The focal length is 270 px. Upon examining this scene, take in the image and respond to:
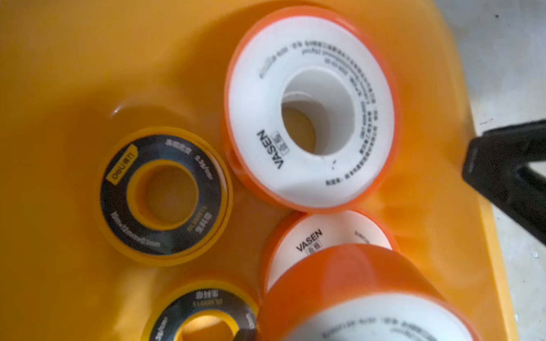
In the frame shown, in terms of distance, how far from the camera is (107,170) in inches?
4.61

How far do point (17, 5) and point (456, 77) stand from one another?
13.9 centimetres

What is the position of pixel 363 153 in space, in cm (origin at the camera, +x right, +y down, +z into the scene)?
(3.5, -0.6, 10.4)

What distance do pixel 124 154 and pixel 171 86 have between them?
3.7cm

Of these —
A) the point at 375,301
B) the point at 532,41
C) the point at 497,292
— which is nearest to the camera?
the point at 375,301

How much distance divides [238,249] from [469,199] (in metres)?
0.11

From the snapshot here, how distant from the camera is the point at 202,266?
138mm

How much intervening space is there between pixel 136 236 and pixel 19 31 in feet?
0.24

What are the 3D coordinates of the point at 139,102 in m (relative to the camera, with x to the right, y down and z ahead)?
(-0.061, -0.029, 0.136)

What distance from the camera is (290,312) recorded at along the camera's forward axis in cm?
7.1

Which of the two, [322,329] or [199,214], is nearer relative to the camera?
[322,329]

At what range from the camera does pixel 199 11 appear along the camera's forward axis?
0.349 feet

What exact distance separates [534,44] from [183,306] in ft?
0.92

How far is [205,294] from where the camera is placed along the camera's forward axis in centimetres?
11.9

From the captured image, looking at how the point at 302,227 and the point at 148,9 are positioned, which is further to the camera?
the point at 302,227

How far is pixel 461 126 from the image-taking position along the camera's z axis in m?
0.10

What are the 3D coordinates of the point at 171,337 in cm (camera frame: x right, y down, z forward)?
(-4.2, 6.6, 11.5)

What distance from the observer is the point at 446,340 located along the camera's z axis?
66 millimetres

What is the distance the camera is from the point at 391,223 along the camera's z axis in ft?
0.43

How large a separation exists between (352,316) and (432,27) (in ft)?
0.31

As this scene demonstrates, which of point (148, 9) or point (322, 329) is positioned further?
point (148, 9)

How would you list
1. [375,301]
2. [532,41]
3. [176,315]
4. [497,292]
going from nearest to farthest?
[375,301], [497,292], [176,315], [532,41]

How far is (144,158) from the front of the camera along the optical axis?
4.74 inches
